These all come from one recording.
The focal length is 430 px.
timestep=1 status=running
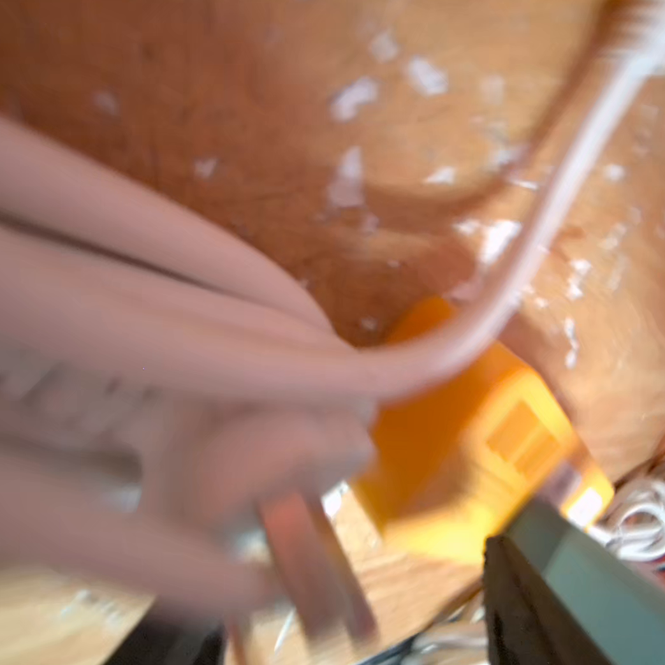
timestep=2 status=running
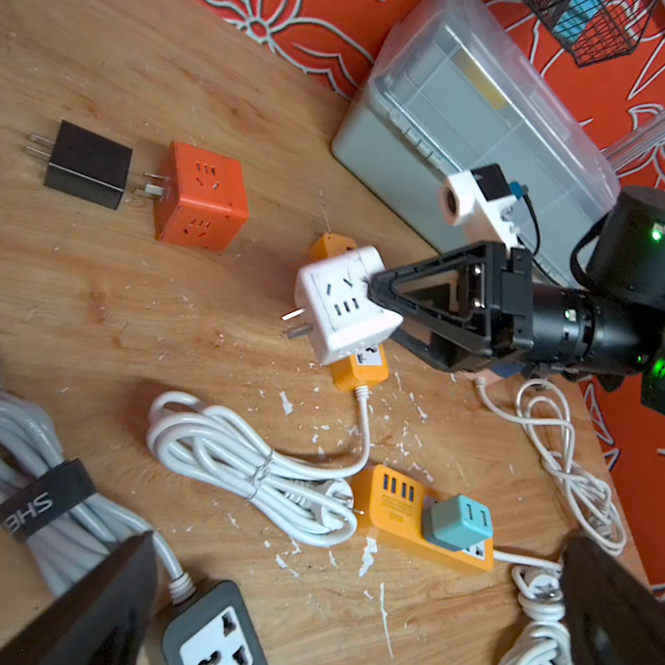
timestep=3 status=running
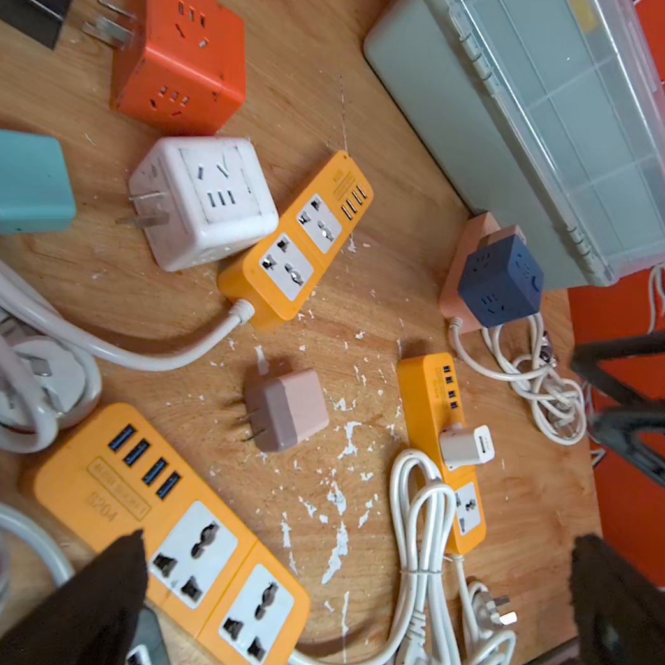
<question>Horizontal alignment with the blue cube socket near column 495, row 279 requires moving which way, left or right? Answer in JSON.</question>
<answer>{"answer": "right"}</answer>
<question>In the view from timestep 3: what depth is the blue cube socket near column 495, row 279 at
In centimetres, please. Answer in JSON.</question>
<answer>{"answer_cm": 40.8}</answer>
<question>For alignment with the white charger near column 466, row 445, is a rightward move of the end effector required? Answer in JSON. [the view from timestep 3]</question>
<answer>{"answer": true}</answer>
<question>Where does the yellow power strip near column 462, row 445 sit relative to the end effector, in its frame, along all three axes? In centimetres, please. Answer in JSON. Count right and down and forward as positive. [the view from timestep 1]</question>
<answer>{"right_cm": 2.3, "down_cm": -2.5, "forward_cm": 0.5}</answer>
